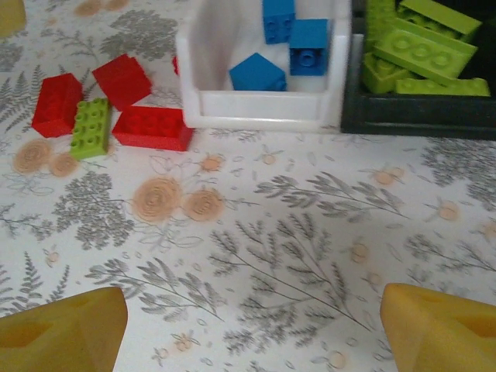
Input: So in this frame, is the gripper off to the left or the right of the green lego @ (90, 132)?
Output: right
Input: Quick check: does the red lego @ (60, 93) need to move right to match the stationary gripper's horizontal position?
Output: yes
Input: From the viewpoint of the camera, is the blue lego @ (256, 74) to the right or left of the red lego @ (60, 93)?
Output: right
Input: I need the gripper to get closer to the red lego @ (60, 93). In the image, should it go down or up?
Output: up
